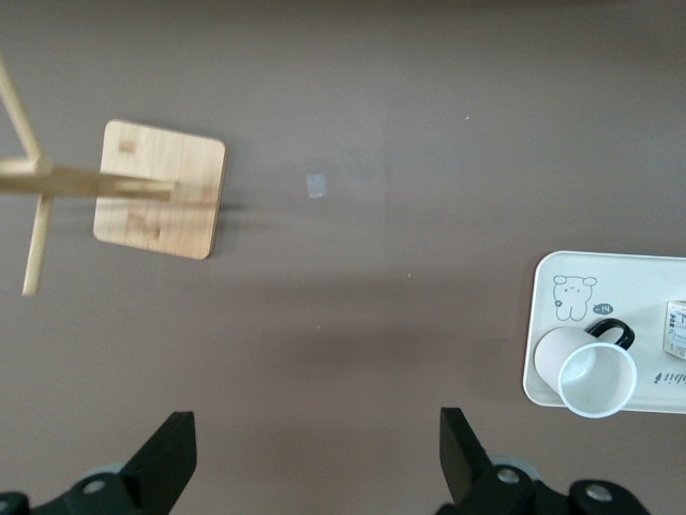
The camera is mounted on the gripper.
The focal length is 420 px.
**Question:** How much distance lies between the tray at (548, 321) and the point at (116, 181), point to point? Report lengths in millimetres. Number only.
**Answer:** 560

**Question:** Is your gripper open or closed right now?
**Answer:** My gripper is open, with its two black fingers spread wide apart.

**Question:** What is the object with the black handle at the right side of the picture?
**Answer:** It is a white mug.

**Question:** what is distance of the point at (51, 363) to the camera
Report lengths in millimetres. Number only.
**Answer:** 596

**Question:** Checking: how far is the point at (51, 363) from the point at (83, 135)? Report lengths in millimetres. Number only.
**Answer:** 327

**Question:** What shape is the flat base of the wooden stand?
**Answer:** A rectangle with rounded corners

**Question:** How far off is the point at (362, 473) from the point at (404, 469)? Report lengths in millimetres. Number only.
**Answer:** 62

